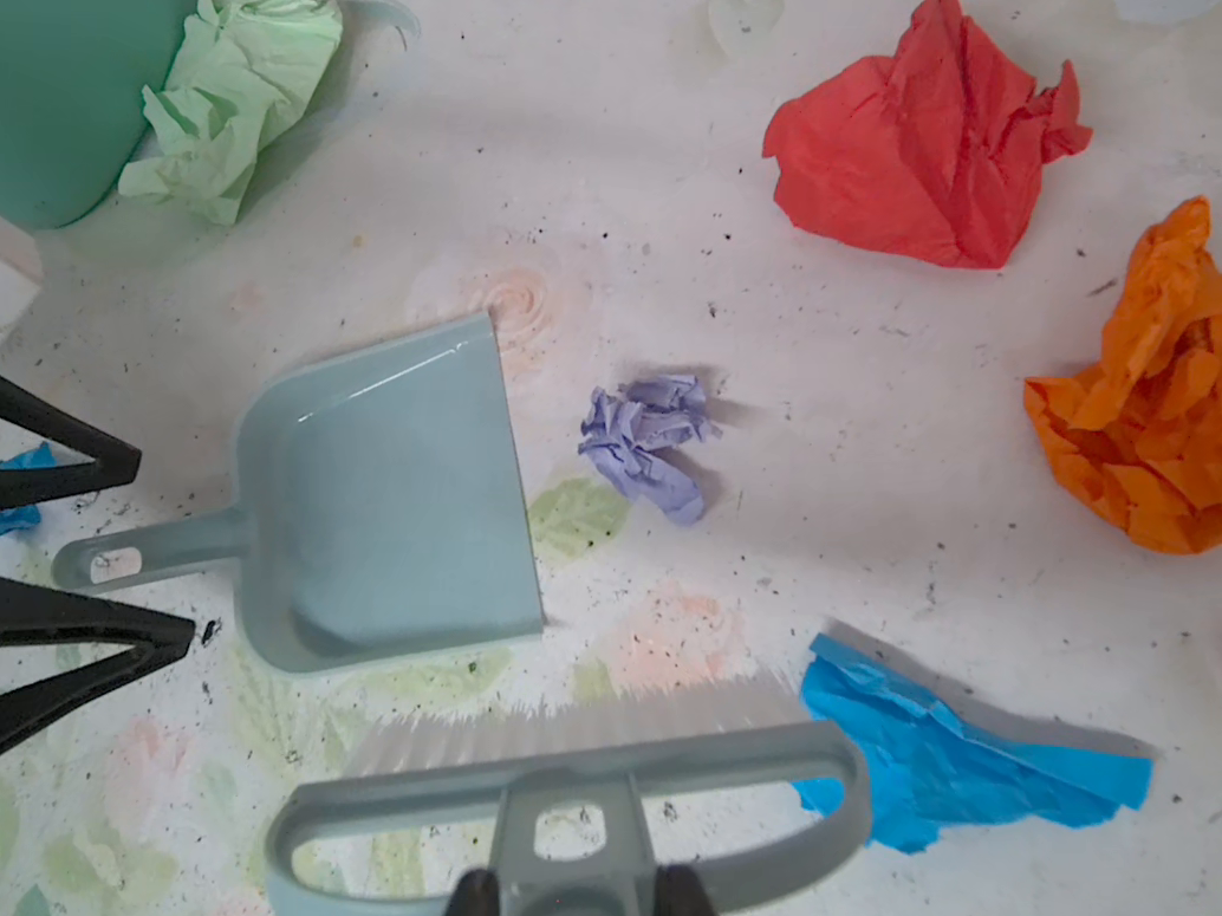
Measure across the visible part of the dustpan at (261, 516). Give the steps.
Actual size ~ 18.7 cm
Opposite edges: (58, 552), (517, 473)
Size in the image = sqrt((517 - 58)**2 + (552 - 473)**2) = 466 px
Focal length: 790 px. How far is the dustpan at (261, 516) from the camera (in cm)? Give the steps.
Distance = focal length * actual size / size in the image = 790 * 18.7 / 466 = 31.7 cm
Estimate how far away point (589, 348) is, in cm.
32.3
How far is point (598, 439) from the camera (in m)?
0.29
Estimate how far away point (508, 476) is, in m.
0.32
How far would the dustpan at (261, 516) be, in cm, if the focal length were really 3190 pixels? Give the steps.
Distance = focal length * actual size / size in the image = 3190 * 18.7 / 466 = 128.0 cm
